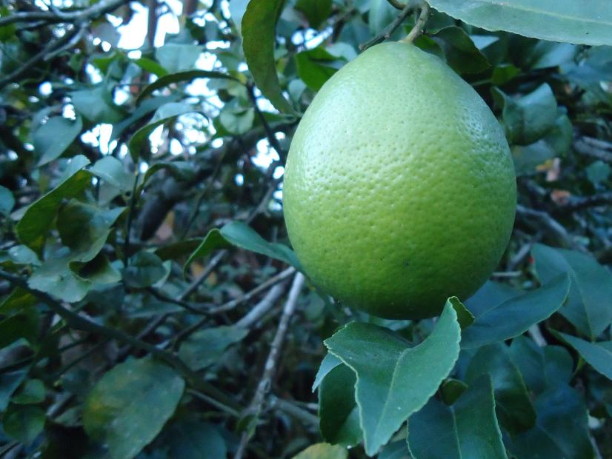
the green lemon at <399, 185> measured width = 0.07 meters
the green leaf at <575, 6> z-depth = 0.23 meters
